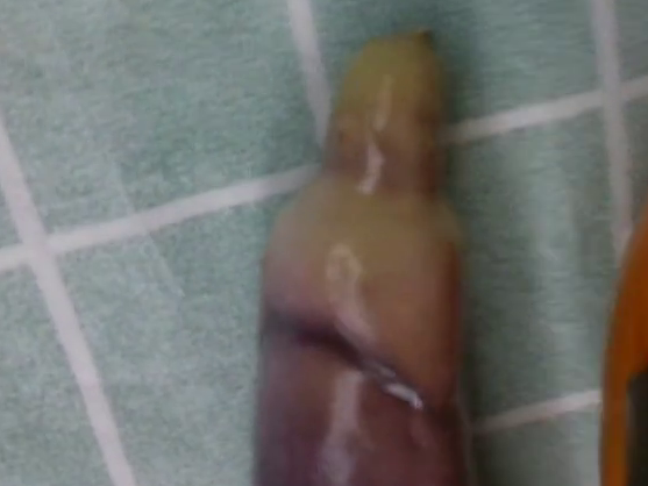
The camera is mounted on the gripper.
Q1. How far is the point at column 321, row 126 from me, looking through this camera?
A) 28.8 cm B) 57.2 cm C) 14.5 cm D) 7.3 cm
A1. C)

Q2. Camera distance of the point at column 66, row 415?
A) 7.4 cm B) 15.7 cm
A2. B)

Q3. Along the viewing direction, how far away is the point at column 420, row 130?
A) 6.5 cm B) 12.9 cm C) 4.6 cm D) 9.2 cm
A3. B)

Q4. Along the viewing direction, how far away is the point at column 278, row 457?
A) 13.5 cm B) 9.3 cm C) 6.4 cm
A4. A)

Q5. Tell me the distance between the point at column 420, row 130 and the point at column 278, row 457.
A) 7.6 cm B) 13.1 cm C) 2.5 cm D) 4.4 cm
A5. D)

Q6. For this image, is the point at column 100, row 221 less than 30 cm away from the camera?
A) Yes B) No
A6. A)

